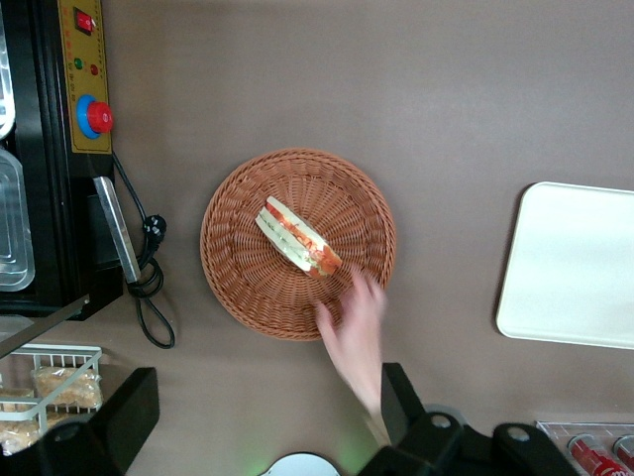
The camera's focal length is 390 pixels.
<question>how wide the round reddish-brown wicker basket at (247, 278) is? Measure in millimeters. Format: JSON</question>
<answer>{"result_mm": 292}</answer>
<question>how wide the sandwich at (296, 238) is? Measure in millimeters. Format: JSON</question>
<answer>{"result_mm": 51}</answer>
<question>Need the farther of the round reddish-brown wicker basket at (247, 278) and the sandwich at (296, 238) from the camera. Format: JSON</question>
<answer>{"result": "round reddish-brown wicker basket"}</answer>
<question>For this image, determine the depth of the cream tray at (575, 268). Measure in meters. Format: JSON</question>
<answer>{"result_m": 0.635}</answer>
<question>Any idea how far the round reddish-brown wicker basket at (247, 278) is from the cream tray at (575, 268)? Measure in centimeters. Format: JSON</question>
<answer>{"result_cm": 54.3}</answer>
